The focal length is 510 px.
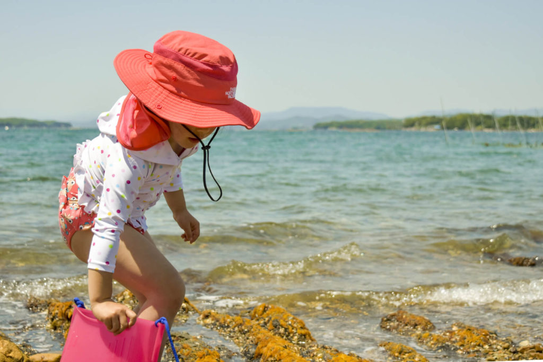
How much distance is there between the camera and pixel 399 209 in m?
8.24

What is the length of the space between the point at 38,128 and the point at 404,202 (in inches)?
1279

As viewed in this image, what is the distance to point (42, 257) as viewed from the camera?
4895mm

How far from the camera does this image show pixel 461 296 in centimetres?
416

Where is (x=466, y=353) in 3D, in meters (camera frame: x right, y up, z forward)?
(1.12, -0.99, 2.95)

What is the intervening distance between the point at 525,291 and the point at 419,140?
42390 mm

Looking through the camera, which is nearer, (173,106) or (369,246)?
(173,106)

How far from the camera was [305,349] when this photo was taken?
284cm

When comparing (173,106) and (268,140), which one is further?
(268,140)

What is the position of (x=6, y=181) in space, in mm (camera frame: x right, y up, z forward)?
(-5090, -10, 9859)

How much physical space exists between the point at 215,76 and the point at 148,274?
78cm

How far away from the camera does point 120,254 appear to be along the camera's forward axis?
193 centimetres

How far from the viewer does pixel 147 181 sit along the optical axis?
1996mm

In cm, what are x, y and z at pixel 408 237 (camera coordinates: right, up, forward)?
(166, -69, 620)

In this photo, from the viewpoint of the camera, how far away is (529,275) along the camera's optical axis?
4.80 metres

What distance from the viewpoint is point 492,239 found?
6.02 m

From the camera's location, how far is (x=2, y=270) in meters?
4.51

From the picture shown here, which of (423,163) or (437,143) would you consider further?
(437,143)

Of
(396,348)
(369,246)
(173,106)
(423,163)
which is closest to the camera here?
(173,106)

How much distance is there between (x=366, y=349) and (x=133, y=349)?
5.56 ft

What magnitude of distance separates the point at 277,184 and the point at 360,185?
1.83m

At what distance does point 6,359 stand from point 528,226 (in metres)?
6.49

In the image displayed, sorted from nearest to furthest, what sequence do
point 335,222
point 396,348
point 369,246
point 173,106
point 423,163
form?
point 173,106 < point 396,348 < point 369,246 < point 335,222 < point 423,163
